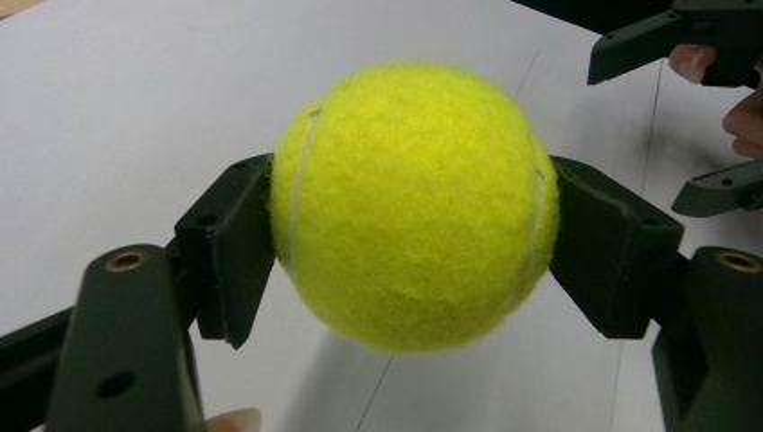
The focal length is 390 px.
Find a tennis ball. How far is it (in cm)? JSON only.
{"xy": [414, 211], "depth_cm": 5.8}
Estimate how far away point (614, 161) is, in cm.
25.0
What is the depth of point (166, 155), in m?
0.200
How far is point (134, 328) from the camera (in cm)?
5.7
